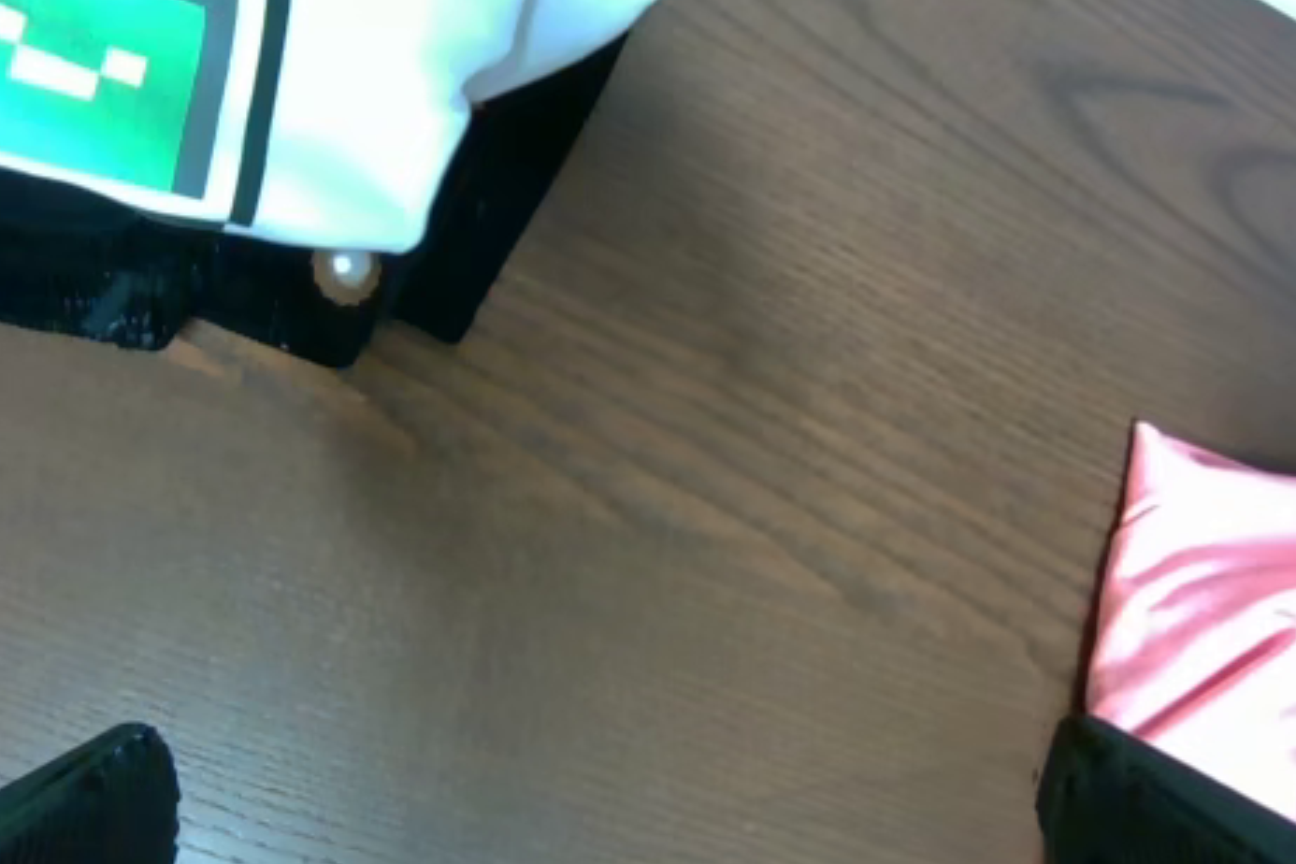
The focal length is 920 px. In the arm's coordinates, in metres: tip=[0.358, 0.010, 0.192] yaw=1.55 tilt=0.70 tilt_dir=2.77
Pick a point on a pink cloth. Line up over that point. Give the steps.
Pink cloth: pixel (1286, 666)
Spot straight below the gripper: (403, 670)
Error right in the image ≈ 0.347 m
Error up in the image ≈ 0.001 m
Image right, in the arm's axes = (cos(yaw), sin(yaw)) = (cos(1.55), sin(1.55)) = (0.021, 1.000)
Image up, in the arm's axes = (-sin(yaw), cos(yaw)) = (-1.000, 0.021)
Move = error right × image right + error up × image up = 0.347 × (0.021, 1.000) + 0.001 × (-1.000, 0.021) = (0.006, 0.347) m
Target = tip + move = (0.358, 0.010) + (0.006, 0.347) = (0.364, 0.357) m
Distance to move = √(0.006² + 0.347²) = 0.347 m
Lined up already (within 0.02 m)? 0.347 ≥ 0.02, so no
